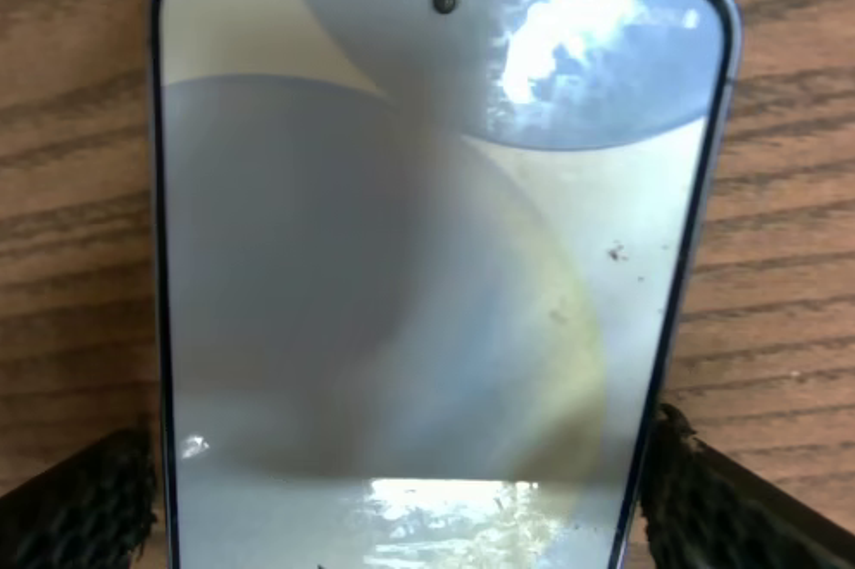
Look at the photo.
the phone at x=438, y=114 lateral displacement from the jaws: 1.0 cm right
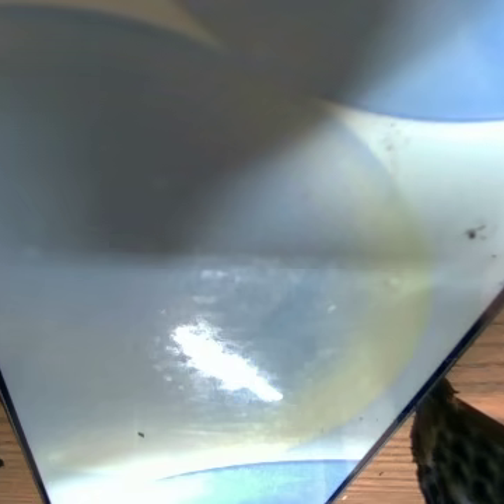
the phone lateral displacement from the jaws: 0.9 cm right
